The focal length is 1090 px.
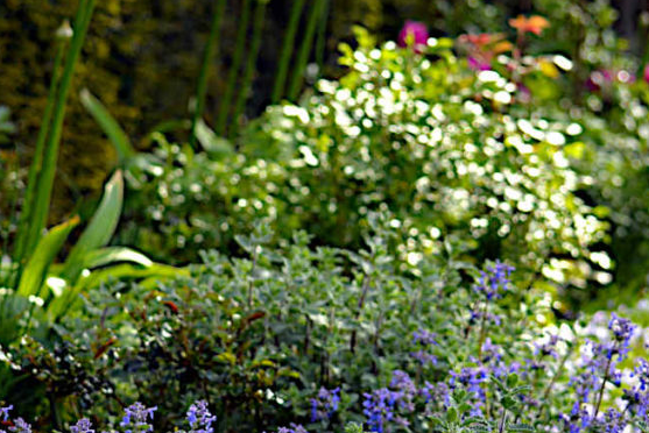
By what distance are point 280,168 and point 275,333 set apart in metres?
1.10

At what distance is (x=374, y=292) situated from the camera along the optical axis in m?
2.59

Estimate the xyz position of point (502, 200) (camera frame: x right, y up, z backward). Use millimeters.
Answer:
(600, 52, -3695)

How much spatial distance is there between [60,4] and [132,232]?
106 centimetres

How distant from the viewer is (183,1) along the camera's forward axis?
4726 mm

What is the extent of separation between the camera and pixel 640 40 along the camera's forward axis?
690cm

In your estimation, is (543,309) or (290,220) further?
(290,220)

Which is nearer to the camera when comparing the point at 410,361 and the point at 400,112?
the point at 410,361

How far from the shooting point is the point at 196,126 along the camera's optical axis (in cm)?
395

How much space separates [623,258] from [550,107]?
0.88 metres

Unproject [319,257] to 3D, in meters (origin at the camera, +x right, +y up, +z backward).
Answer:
(-0.01, -0.10, -2.59)

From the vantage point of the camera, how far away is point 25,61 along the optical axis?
4.13 meters

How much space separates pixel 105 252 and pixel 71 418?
2.32ft

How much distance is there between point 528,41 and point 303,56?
2102 millimetres

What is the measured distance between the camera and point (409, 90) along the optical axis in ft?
11.1

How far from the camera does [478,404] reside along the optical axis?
6.74ft

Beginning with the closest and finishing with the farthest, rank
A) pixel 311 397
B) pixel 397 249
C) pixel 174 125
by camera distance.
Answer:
pixel 311 397 < pixel 397 249 < pixel 174 125

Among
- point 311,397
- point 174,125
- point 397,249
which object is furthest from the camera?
point 174,125

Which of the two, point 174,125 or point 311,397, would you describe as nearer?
point 311,397

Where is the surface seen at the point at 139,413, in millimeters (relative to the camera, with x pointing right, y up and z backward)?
(-301, -321, -1768)

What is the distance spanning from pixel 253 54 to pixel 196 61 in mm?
628

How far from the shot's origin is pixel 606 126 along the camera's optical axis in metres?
5.39

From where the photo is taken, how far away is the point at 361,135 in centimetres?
333
